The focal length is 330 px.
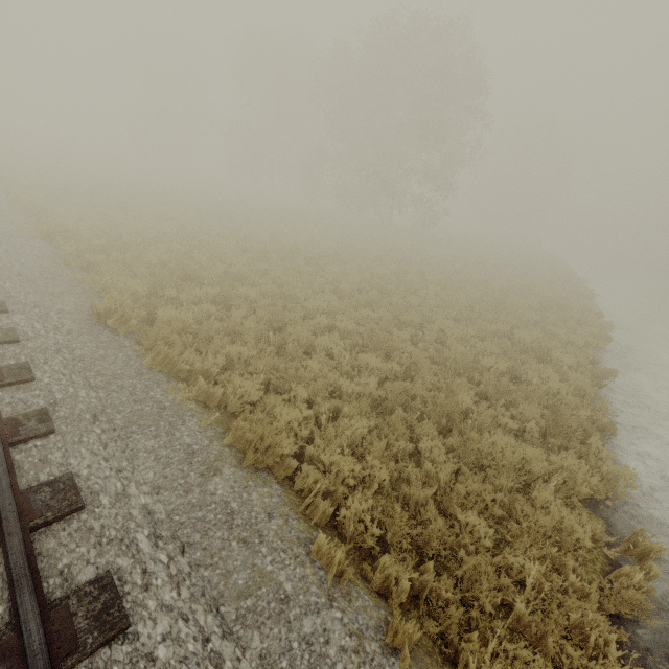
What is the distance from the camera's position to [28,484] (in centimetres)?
327

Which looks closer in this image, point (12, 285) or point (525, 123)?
point (12, 285)

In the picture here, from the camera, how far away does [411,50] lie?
81.2 feet

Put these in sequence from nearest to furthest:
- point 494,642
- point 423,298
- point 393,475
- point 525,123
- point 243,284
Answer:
1. point 494,642
2. point 393,475
3. point 243,284
4. point 423,298
5. point 525,123

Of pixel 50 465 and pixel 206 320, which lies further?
pixel 206 320

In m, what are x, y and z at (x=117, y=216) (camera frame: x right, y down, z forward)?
(-10.10, -5.48, 15.58)

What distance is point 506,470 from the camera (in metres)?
5.15

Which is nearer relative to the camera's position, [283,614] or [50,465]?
[283,614]

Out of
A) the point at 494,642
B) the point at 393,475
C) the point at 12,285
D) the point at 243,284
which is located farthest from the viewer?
the point at 243,284

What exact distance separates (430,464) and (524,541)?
1438mm

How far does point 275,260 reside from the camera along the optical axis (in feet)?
43.0

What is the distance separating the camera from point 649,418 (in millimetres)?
8656

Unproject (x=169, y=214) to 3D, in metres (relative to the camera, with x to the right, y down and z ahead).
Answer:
(-9.10, -6.61, 18.48)

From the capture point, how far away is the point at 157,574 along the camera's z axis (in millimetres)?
2809

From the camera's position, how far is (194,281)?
34.1 feet

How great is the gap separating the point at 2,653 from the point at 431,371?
7016mm

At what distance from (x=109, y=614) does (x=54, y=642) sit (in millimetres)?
308

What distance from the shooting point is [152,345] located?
6277mm
